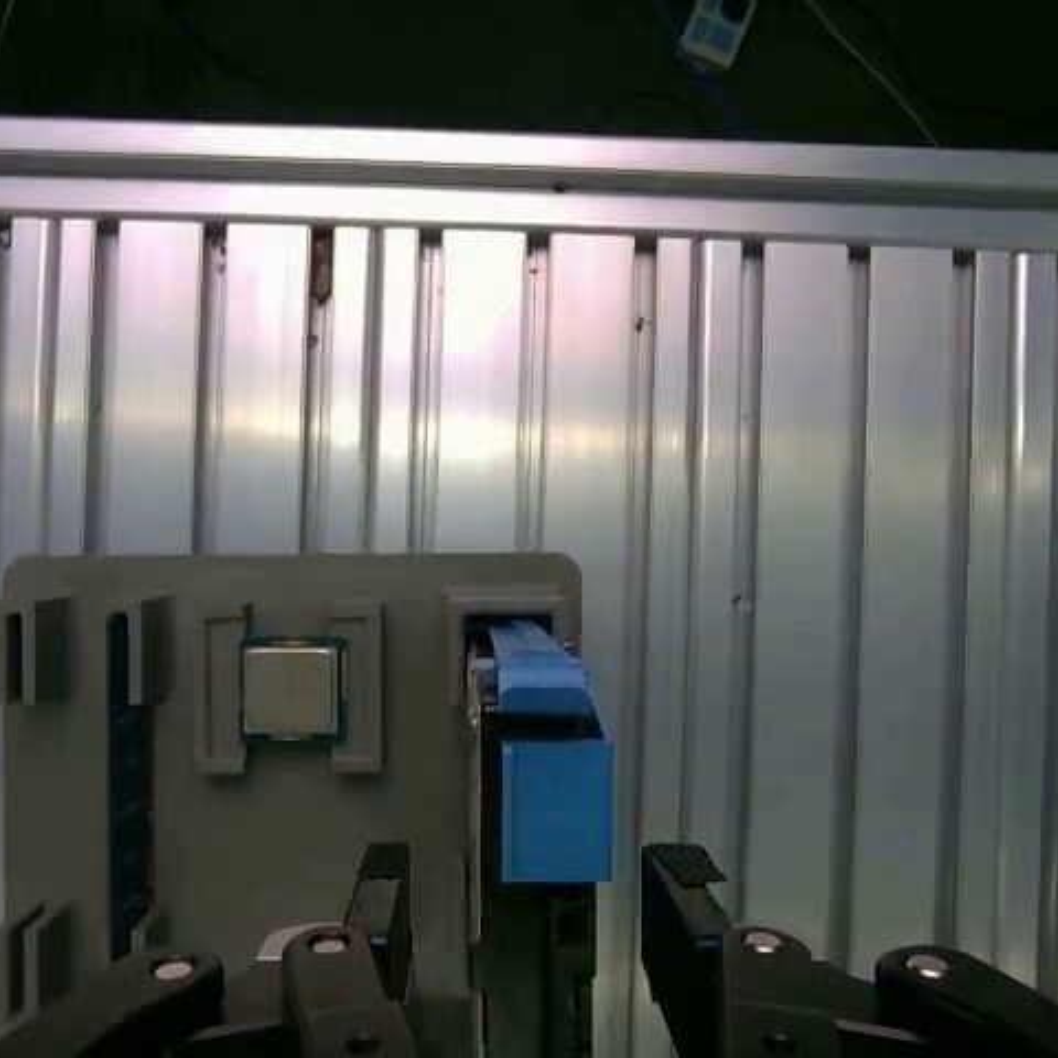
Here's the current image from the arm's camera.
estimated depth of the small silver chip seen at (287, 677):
29.9 centimeters
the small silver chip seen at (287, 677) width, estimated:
3.3 centimeters
